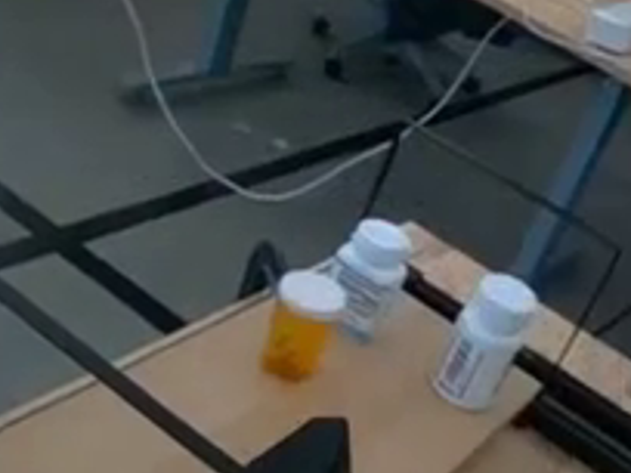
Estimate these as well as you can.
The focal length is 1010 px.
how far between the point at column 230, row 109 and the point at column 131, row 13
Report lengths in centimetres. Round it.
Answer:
About 64 centimetres, straight-line.
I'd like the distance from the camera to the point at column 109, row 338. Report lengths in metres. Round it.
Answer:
I'd estimate 2.13 metres.
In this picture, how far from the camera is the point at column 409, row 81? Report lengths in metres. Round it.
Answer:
Somewhere near 3.84 metres.
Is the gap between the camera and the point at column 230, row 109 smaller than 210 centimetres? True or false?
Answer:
False
